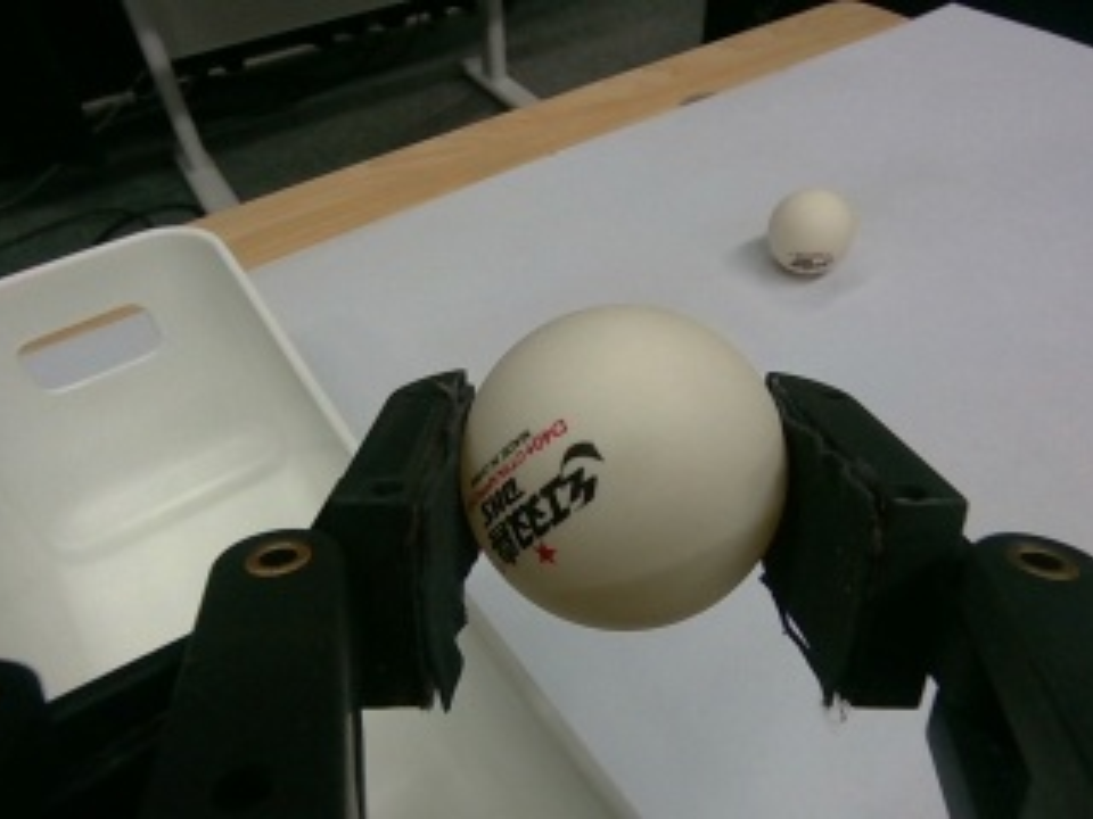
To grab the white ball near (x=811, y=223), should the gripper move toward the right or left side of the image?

Right

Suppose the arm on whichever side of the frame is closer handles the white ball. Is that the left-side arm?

No

